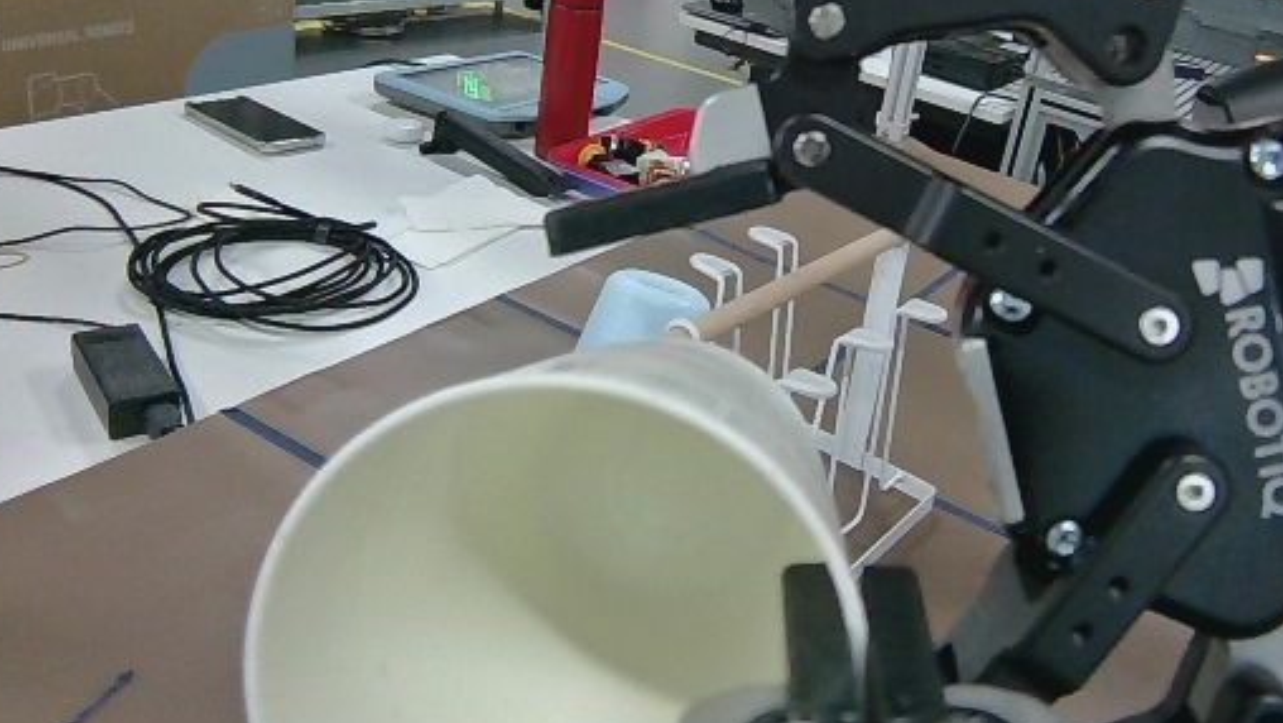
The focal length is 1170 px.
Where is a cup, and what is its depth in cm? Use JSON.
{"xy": [536, 559], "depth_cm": 20.9}
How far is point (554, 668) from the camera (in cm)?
20.4
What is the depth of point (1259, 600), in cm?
17.8
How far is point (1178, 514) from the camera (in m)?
0.175
